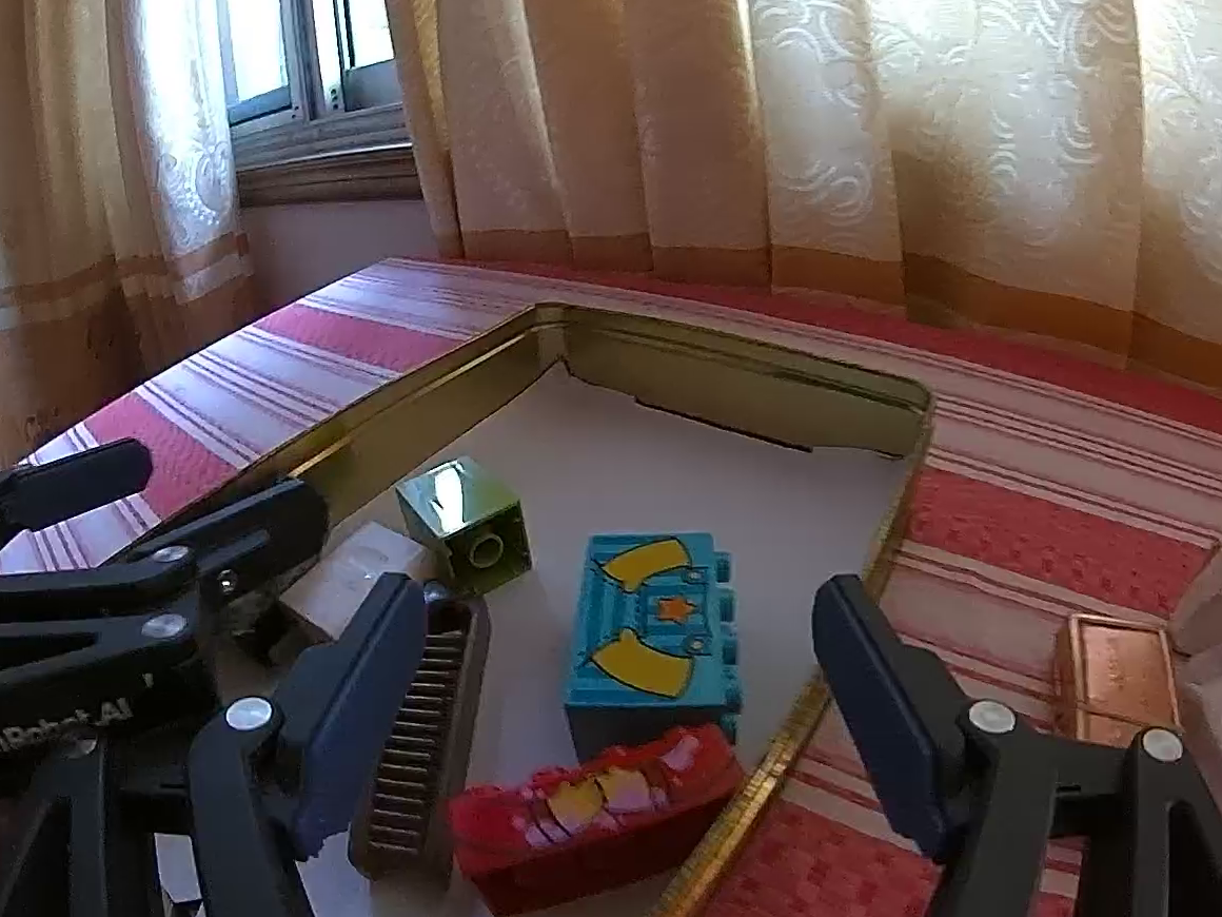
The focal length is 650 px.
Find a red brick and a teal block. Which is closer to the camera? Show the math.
Red brick: at (599, 810), depth ≈ 11.6 cm
Teal block: at (657, 636), depth ≈ 15.9 cm
Compare the depths: 11.6 < 15.9
Closer to the camera: red brick
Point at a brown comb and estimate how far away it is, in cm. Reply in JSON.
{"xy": [420, 730], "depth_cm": 15.2}
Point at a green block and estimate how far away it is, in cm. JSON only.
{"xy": [468, 520], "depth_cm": 20.5}
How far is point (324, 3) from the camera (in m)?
0.692
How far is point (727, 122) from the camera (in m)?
0.390
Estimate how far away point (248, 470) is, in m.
0.207
